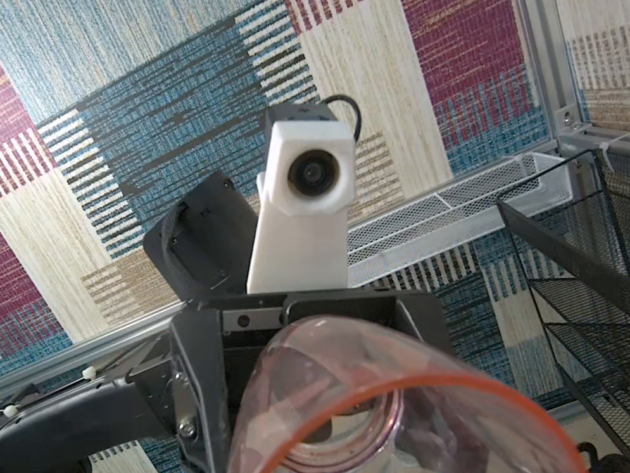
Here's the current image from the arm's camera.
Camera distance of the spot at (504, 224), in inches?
Approx. 22.3 inches
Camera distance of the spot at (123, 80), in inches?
Approx. 23.7 inches
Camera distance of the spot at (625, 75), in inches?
Approx. 20.0 inches
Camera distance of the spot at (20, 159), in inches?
Approx. 24.5 inches
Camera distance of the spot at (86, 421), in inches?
Approx. 12.6 inches
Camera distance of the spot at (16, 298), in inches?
Approx. 26.6 inches
